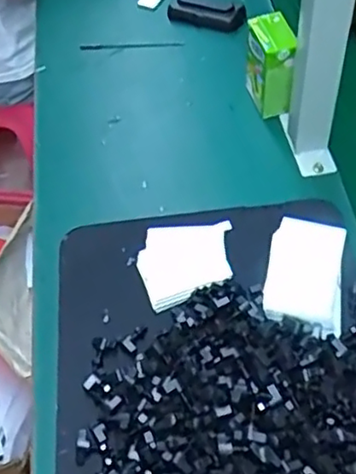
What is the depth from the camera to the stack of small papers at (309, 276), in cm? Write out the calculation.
Edge pixels: (324, 224), (324, 334)
Physical size across the view ≈ 10.3 cm
Size in pixels = 334 − 224 = 110 px
Focal length ≈ 630 px
Distance from the camera = focal length × physical size ÷ size in pixels = 630 × 10.3 ÷ 110 = 59.0 cm
